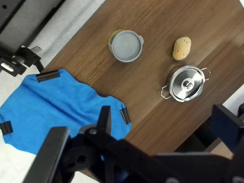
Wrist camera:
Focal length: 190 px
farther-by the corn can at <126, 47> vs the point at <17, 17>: 6.4 cm
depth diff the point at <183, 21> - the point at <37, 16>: 10.9 cm
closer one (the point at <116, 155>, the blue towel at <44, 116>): the point at <116, 155>
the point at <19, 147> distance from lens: 48.9 cm
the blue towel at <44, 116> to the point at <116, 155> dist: 42.9 cm
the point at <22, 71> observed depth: 33.9 cm
